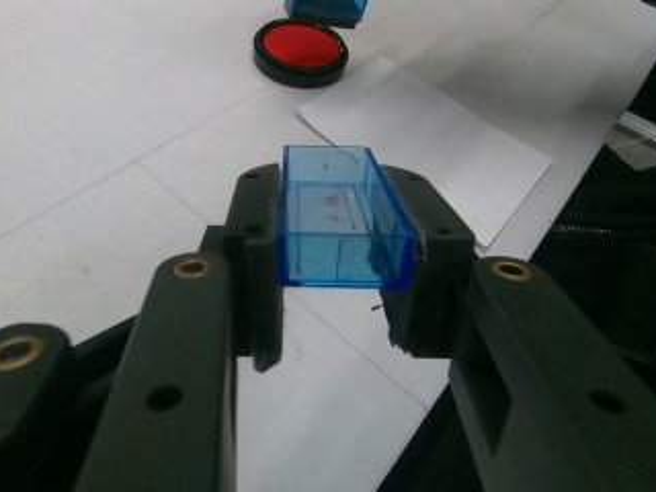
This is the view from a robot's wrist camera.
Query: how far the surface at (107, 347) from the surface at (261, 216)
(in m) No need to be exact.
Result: about 0.04 m
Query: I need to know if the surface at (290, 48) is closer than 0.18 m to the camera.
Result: nope
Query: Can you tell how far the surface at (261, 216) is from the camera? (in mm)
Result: about 95 mm
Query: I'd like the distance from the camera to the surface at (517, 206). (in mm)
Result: about 279 mm
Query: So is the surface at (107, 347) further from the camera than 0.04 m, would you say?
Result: yep
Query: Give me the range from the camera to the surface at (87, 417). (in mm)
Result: about 64 mm
